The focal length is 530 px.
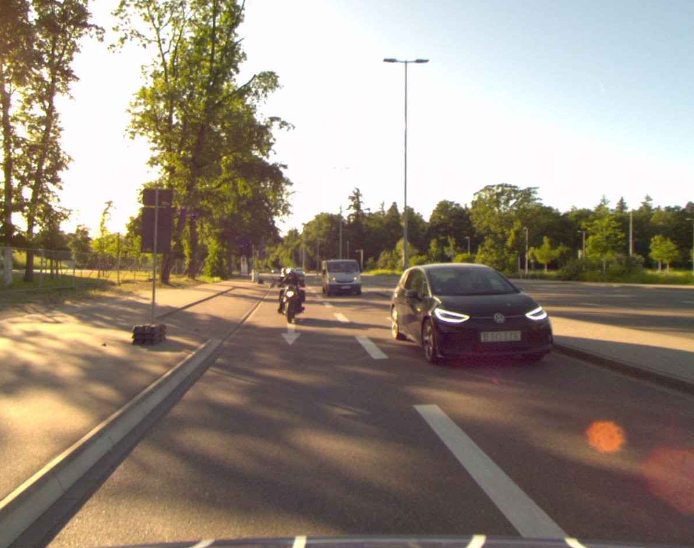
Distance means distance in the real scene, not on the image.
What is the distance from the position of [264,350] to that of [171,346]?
6.14 feet

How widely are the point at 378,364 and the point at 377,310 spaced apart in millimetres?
9985

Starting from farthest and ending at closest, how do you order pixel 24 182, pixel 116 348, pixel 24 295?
pixel 24 182, pixel 24 295, pixel 116 348

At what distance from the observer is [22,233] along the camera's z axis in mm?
27709

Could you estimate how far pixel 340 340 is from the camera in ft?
39.3

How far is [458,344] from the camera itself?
25.8 feet

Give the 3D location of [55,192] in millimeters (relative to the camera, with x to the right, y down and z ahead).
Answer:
(-18759, -5213, 32238)

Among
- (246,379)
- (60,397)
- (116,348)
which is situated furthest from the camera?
(116,348)

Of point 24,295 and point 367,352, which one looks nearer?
point 367,352

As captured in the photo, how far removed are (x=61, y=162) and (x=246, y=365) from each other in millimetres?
24580

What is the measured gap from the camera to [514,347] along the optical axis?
7.78m

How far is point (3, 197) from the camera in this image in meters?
27.0

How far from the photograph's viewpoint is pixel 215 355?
1034cm

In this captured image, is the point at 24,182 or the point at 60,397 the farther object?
the point at 24,182

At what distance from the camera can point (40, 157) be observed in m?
27.3

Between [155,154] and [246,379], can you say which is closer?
[246,379]

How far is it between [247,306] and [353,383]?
1542 cm

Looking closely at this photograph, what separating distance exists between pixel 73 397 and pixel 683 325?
14.1m

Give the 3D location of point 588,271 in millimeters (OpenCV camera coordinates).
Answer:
(20066, -147, 46636)

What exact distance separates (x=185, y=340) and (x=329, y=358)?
12.9 feet

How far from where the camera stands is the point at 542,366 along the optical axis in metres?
8.59

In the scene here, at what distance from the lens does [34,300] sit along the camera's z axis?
19.1 m

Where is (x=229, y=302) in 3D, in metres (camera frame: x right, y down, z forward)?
(-5.52, 1.31, 23.87)
